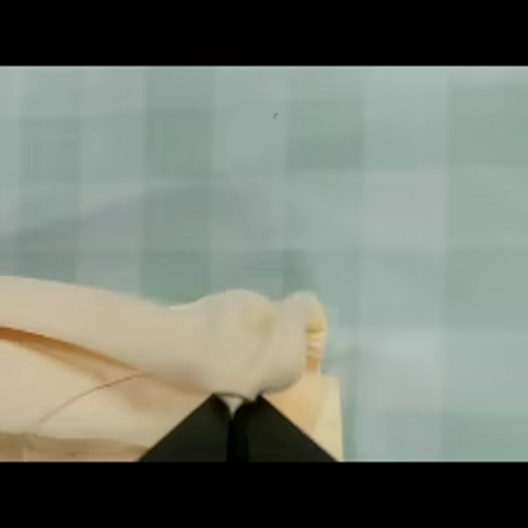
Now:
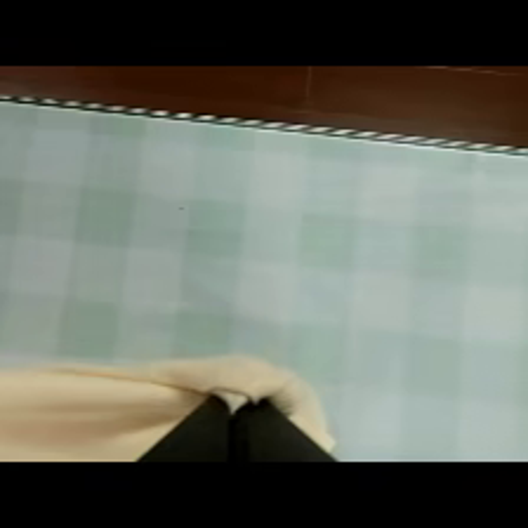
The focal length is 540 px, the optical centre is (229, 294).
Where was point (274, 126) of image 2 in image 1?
out of view
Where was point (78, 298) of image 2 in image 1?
[160, 248]
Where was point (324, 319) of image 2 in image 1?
[509, 243]
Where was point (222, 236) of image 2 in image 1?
[343, 143]
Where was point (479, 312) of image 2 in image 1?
out of view
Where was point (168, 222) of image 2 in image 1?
[266, 134]
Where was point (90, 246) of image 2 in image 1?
[169, 180]
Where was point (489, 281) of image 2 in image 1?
out of view
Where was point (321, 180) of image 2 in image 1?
out of view
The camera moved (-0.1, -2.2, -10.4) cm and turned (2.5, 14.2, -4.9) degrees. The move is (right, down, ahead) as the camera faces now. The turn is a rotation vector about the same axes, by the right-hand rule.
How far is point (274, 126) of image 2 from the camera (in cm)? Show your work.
In image 1: out of view, so can't triangulate
Depth: about 40.7 cm
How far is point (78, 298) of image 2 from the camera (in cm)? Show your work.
In image 1: (160, 248)
Lens distortion: small
Without the rotation = (160, 248) rotated by (-2.5, -14.2, 4.9) degrees = (21, 257)
Shift in x = 21 - 78 = -57 px
Pixels from centre = 21 - 229 = -208 px
Depth = (focal length * move right - pixels from centre * move ahead) / shift = (540 * (-0.1) - (-208) * (-10.4)) / (-57) = (-54 - 2163.2) / (-57) = -2217.2 / (-57) = 38.9 cm
